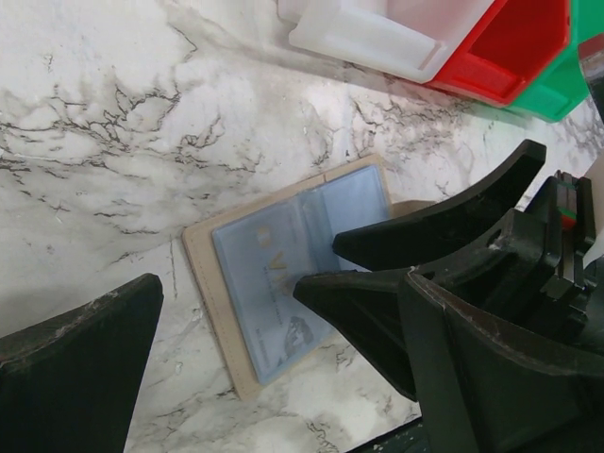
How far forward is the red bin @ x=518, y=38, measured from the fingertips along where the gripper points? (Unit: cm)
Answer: 25.6
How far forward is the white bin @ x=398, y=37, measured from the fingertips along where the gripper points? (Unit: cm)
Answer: 16.2
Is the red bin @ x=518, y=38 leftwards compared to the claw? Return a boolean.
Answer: false
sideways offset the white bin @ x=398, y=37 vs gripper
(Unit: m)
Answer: right: 0.067
